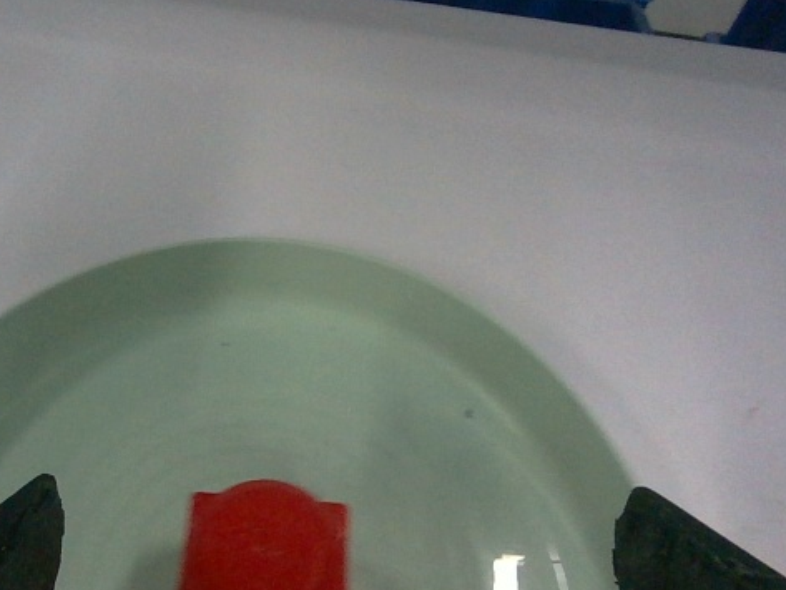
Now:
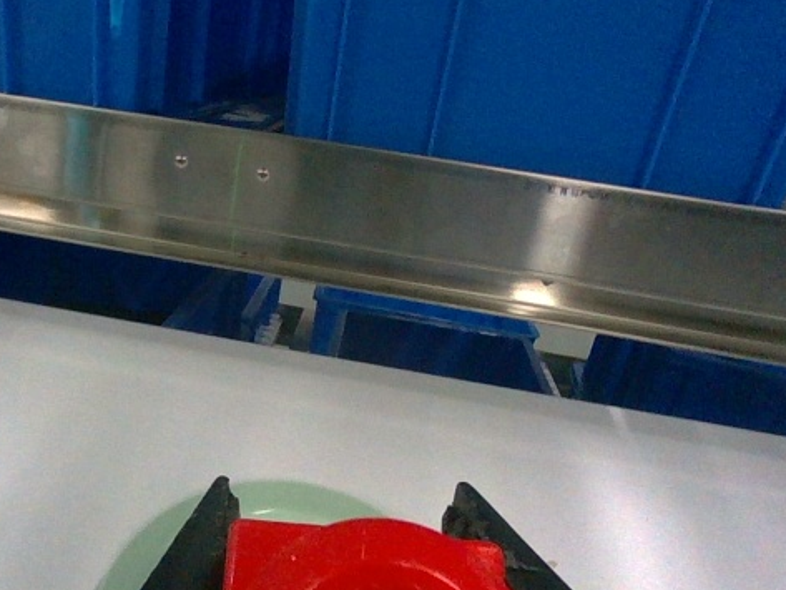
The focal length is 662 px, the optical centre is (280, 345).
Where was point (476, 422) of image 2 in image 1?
[642, 105]
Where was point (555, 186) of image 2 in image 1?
out of view
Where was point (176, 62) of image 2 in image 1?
out of view
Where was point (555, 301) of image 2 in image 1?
out of view
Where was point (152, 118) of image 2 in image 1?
out of view
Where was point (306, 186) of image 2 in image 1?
out of view
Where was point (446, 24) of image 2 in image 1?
out of view
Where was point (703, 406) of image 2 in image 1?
out of view
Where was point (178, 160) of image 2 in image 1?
out of view
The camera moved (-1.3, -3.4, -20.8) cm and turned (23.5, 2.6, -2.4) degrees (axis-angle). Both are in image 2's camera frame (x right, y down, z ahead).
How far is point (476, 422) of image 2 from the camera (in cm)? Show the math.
Match in image 1: (642, 105)
Lens distortion: small
With the camera's turn undone = (642, 105) rotated by (-23.5, -2.6, 2.4) degrees = (589, 402)
Disparity in x = 589 - 476 = 113 px
Pixels from centre = 589 - 280 = 309 px
Depth = (focal length * move right - pixels from centre * move ahead) / disparity = (662 * (-1.3) - 309 * (-20.8)) / 113 = (-860.6 - (-6427.2)) / 113 = 5566.6 / 113 = 49.3 cm
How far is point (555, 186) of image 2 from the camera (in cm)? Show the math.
Match in image 1: out of view, so can't triangulate
Depth by eye ~ 40.8 cm
